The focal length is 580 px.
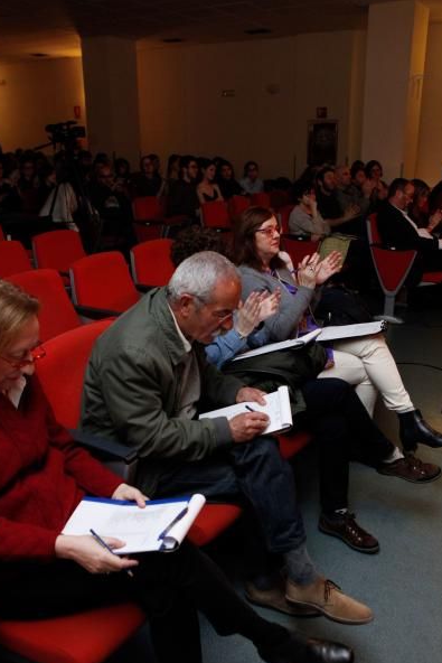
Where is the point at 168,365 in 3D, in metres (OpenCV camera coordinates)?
(-0.15, 0.10, 1.68)

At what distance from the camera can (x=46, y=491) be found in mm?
1433

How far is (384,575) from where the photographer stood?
78.4 inches

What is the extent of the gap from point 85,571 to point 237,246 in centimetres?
165

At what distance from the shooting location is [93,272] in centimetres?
298

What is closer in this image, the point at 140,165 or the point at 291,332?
the point at 291,332

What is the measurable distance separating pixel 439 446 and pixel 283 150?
8123mm

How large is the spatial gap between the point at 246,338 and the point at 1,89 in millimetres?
13803

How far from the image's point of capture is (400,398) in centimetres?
248

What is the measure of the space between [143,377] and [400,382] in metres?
1.33

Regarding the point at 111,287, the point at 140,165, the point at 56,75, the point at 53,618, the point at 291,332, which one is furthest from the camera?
the point at 56,75

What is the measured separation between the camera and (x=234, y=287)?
1.70 meters

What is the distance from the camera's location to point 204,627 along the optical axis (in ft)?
5.89

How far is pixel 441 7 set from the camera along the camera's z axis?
7133mm

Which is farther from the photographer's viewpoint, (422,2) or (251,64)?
(251,64)

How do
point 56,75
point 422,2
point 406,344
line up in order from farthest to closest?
point 56,75, point 422,2, point 406,344

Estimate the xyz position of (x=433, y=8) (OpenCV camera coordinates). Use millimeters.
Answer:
(2627, -3986, 7200)

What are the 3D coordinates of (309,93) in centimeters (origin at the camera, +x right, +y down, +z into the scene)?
(140, -376, 924)

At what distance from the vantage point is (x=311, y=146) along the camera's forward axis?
370 inches

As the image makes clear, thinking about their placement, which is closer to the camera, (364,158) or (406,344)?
(406,344)

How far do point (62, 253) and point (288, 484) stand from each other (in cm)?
248

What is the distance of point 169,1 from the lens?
6.72 metres

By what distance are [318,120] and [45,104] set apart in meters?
6.87
